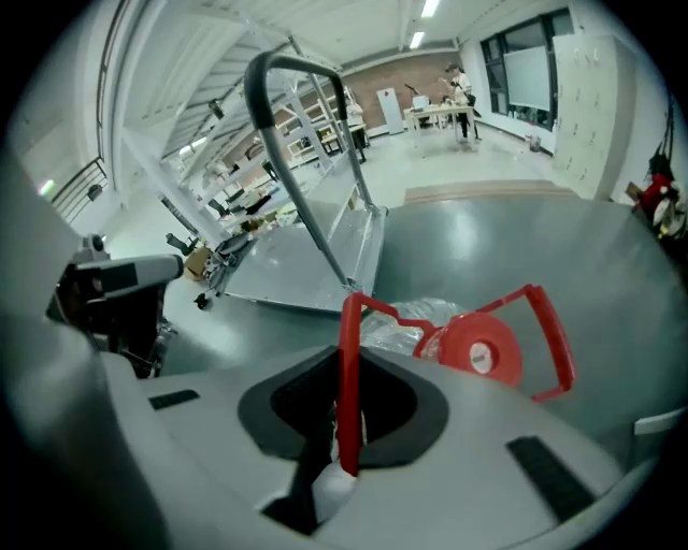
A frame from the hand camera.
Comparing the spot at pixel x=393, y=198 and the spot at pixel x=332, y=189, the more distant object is the spot at pixel x=393, y=198.
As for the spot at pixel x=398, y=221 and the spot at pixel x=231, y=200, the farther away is the spot at pixel x=231, y=200.
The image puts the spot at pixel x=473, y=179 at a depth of 149 cm.
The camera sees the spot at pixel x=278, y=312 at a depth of 94 cm.
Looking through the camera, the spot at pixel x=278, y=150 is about 24 cm away.
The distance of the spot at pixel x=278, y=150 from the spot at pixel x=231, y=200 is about 228 cm.
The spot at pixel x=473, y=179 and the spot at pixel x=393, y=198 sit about 102 cm from each other.
